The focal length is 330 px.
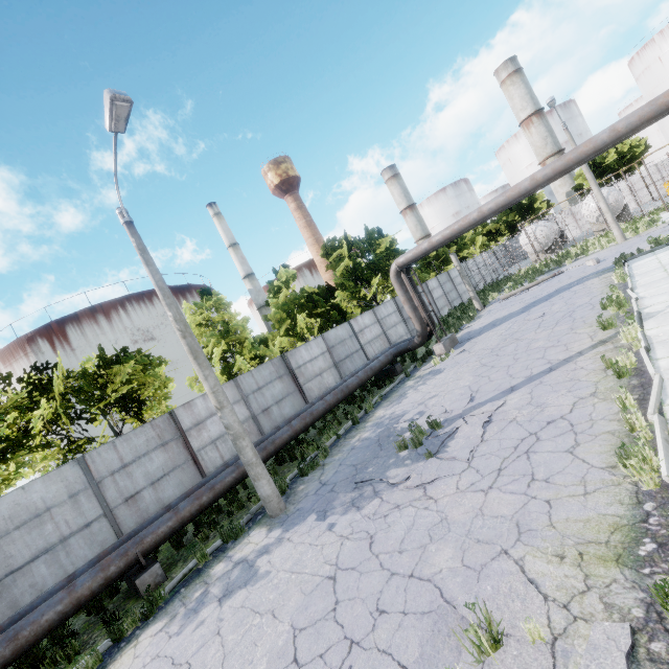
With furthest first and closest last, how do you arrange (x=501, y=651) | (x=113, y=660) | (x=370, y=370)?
1. (x=370, y=370)
2. (x=113, y=660)
3. (x=501, y=651)

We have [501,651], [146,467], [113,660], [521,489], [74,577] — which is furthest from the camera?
[146,467]

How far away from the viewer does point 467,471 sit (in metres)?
6.43

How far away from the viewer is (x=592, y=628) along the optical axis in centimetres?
313

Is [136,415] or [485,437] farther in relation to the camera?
[136,415]

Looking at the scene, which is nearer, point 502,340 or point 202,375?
point 202,375

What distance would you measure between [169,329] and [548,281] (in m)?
73.5

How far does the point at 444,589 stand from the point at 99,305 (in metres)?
81.9

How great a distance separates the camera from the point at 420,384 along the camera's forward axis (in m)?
13.8

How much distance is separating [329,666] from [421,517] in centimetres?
250

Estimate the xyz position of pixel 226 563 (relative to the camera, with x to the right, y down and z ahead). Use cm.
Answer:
(-246, 522, 761)

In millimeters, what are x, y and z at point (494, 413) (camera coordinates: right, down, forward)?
(3912, 1924, 8156)

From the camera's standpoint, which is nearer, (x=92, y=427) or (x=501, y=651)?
(x=501, y=651)

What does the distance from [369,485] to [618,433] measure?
487cm

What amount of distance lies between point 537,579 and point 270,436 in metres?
9.92

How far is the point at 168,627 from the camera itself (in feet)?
20.9

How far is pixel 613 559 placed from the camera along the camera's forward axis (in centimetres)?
362

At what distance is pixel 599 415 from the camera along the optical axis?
6090 mm

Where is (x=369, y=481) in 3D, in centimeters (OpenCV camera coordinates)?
(84, 351, 800)

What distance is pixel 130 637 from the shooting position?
6.72 metres

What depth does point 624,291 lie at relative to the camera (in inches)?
483

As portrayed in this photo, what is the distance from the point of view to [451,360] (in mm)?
15094

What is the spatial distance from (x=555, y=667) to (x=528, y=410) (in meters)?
5.27
